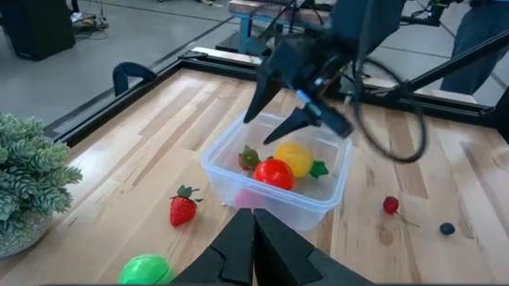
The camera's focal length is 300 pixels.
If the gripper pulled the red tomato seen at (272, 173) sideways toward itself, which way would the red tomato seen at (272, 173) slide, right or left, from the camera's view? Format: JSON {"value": "left"}
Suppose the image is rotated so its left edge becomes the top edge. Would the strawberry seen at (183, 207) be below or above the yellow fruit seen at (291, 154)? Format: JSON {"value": "above"}
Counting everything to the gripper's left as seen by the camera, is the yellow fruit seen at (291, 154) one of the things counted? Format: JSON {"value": "no"}
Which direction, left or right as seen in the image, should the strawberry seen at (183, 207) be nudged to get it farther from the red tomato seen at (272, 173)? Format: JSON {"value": "left"}
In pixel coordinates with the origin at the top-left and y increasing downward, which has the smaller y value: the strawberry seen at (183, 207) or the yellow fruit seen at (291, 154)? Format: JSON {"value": "the yellow fruit"}
